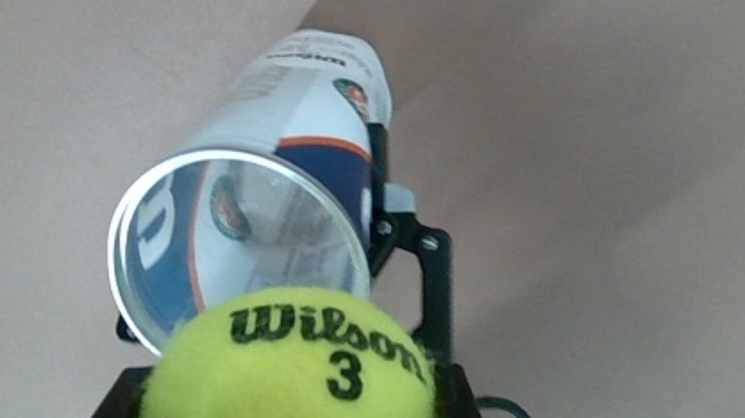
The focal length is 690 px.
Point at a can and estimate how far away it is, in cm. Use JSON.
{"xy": [213, 220], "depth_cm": 25.4}
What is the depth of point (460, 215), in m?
0.420
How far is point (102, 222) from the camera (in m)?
0.464
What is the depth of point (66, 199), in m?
0.461
